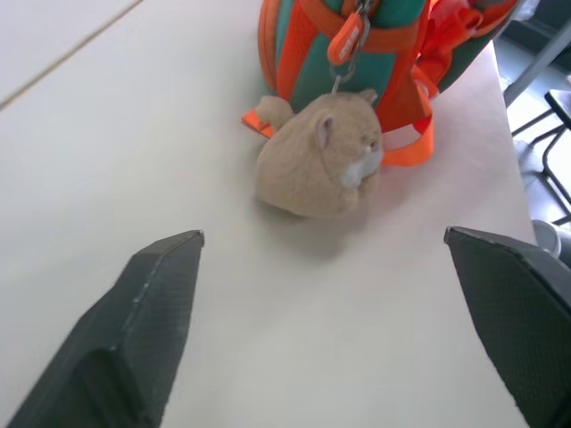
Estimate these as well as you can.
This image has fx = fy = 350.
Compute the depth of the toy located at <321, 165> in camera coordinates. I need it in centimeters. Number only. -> 18.0
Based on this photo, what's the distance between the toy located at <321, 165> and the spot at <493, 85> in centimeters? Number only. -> 31.8
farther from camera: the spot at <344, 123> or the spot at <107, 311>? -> spot at <344, 123>
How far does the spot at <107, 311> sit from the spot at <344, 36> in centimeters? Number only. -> 15.1
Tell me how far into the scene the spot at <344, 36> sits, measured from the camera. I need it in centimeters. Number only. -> 15.9
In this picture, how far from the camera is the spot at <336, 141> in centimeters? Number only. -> 17.9
